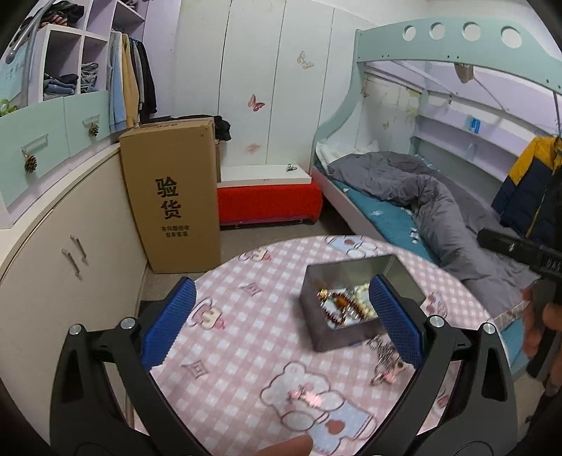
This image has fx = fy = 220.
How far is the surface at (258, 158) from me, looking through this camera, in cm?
166cm
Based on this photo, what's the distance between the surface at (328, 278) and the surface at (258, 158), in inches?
59in
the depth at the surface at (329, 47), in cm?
129cm
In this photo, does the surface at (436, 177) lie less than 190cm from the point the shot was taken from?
yes
